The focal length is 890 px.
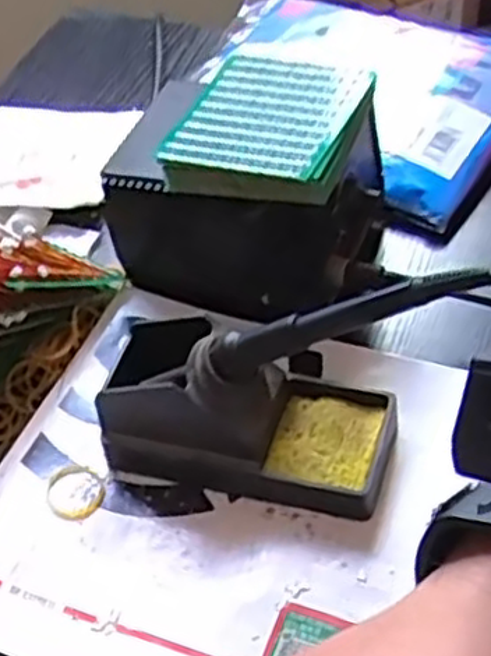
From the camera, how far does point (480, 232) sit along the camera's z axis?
0.608m

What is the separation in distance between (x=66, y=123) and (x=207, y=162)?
269 mm

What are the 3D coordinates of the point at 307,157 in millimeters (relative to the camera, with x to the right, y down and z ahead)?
(33, -88, 483)

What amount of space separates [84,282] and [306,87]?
0.571 ft

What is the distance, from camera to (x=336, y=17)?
72.8 cm

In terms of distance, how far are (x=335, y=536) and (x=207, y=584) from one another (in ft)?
0.234

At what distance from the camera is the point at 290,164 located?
1.582ft

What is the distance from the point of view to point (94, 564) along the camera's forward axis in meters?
0.459

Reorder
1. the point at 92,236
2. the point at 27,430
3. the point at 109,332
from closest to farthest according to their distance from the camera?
the point at 27,430 → the point at 109,332 → the point at 92,236

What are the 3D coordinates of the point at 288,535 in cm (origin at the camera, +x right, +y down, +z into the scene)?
(2.2, 10.9, 45.8)

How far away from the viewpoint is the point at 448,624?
0.645 ft

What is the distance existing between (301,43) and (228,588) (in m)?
0.445

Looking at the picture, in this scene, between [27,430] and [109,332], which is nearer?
[27,430]

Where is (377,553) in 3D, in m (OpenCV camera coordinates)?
(0.068, 0.116, 0.446)

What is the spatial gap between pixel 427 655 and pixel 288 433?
0.294 metres

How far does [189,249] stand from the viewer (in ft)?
1.867

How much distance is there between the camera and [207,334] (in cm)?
47.4

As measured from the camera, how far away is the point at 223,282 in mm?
585

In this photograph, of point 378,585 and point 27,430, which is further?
point 27,430

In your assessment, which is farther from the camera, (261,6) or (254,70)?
(261,6)

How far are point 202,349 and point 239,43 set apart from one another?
0.370 m

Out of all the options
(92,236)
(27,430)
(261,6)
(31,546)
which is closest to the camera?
(31,546)

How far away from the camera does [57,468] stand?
493 millimetres
